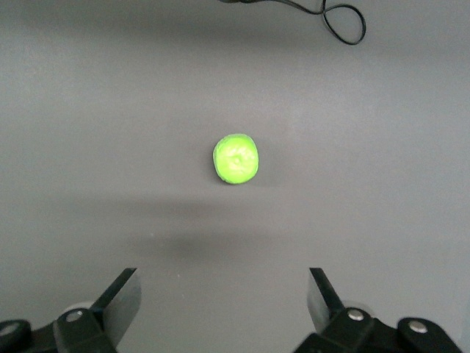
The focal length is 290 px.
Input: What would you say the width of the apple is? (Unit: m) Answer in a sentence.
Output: The true width of the apple is 0.063 metres.
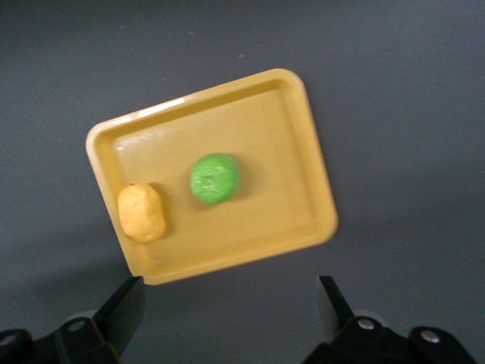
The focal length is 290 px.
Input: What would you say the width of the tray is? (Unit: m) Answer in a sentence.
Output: The true width of the tray is 0.321 metres.
